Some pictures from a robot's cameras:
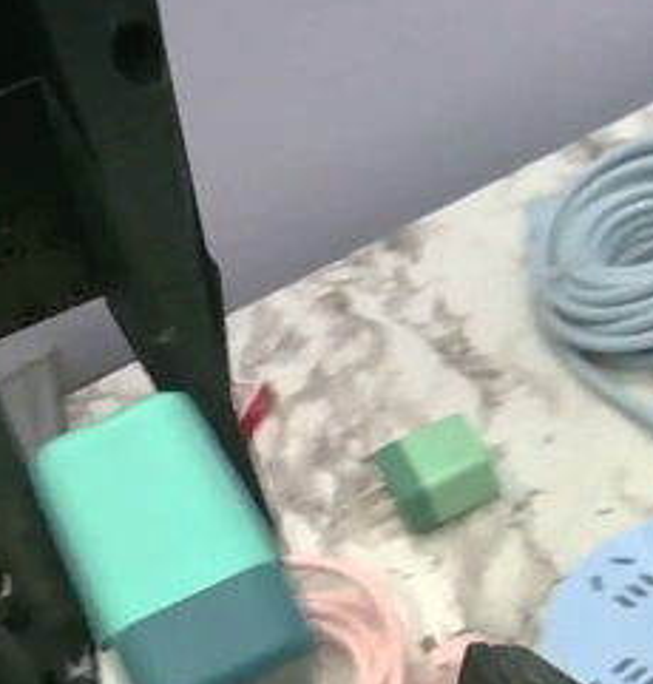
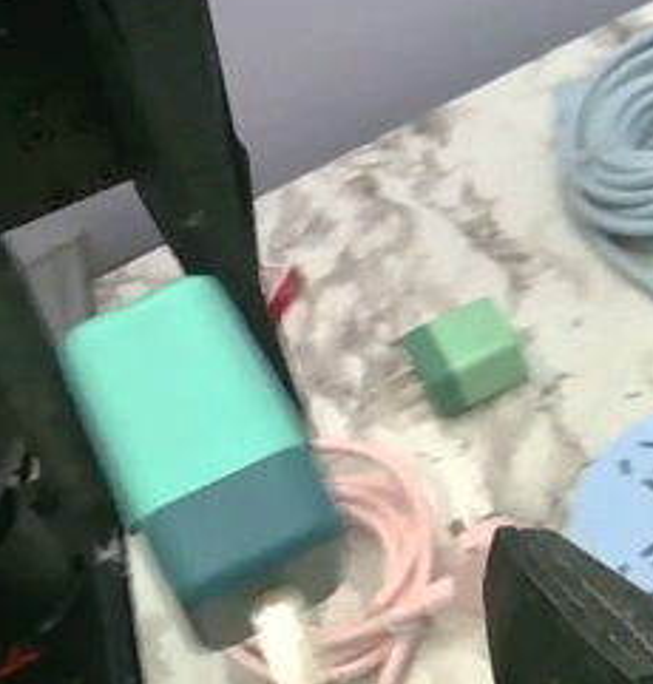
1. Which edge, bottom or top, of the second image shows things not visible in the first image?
bottom
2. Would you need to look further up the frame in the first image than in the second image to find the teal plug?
no
